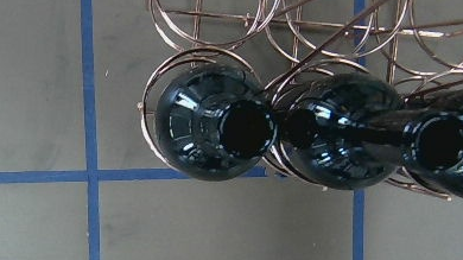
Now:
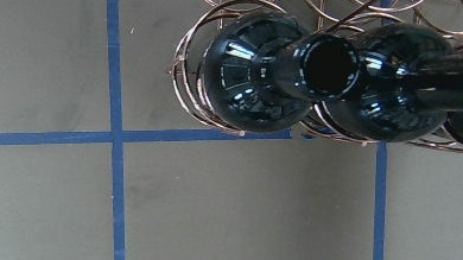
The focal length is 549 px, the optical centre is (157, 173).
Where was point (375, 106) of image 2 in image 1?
[325, 155]
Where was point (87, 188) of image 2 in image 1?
[63, 226]
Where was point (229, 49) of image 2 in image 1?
[178, 99]
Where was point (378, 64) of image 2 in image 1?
[327, 113]
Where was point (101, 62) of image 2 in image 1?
[77, 103]
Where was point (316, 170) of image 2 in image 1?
[291, 208]
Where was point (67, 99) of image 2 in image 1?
[43, 139]
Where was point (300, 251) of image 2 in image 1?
out of view
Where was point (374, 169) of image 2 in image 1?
[351, 207]
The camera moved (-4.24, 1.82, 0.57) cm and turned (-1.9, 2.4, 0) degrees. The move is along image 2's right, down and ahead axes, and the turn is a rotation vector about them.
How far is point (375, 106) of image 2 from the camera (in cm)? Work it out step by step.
In image 1: (325, 155)
Lens distortion: small
With the camera's turn undone = (325, 155) rotated by (1.9, -2.4, 0) degrees = (300, 137)
Disparity in x = 300 − 375 = -75 px
Pixels from centre = 300 − 157 = 143 px
Depth = (focal length × move right − pixels from centre × move ahead) / disparity = (549 × (-4.24) − 143 × 0.57) / (-75) = (-2327.76 − 81.51) / (-75) = -2409.27 / (-75) = 32.1 cm
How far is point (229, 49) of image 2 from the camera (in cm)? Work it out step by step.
In image 1: (178, 99)
Lens distortion: small
With the camera's turn undone = (178, 99) rotated by (1.9, -2.4, 0) degrees = (155, 80)
Disparity in x = 155 − 229 = -74 px
Pixels from centre = 155 − 157 = -2 px
Depth = (focal length × move right − pixels from centre × move ahead) / disparity = (549 × (-4.24) − (-2) × 0.57) / (-74) = (-2327.76 − (-1.14)) / (-74) = -2326.62 / (-74) = 31.4 cm
